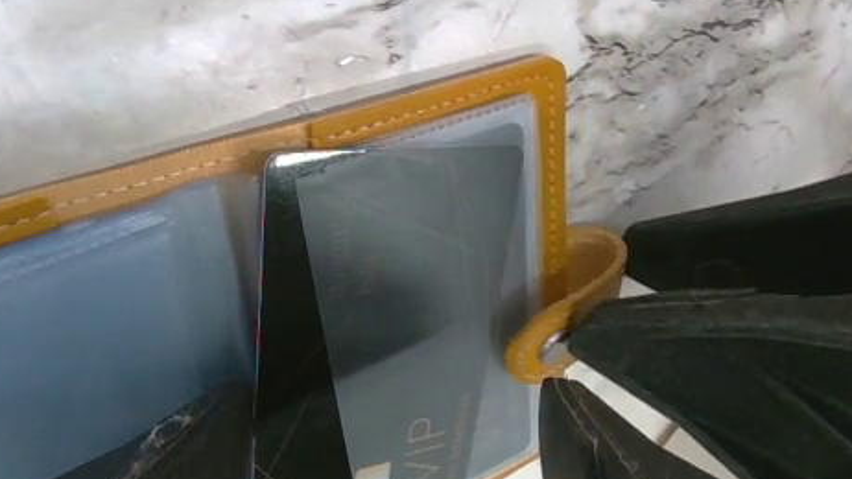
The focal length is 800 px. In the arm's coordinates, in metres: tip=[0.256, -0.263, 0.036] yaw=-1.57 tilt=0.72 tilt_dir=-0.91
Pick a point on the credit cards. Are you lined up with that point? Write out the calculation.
Credit cards: pixel (386, 323)
Going straight down, the gripper lands at: (362, 364)
Offset right in the picture ≈ 0.006 m
Offset up in the picture ≈ 0.007 m
Picture right, in the arm's axes = (cos(yaw), sin(yaw)) = (cos(-1.57), sin(-1.57)) = (0.001, -1.000)
Picture up, in the arm's axes = (-sin(yaw), cos(yaw)) = (1.000, 0.001)
Move = offset right × picture right + offset up × picture up = 0.006 × (0.001, -1.000) + 0.007 × (1.000, 0.001) = (0.007, -0.006) m
Goal = tip + move = (0.256, -0.263) + (0.007, -0.006) = (0.263, -0.269) m
Distance to move = √(0.007² + (-0.006)²) = 0.009 m
Lined up (within 0.02 m)? 0.009 < 0.02, so yes
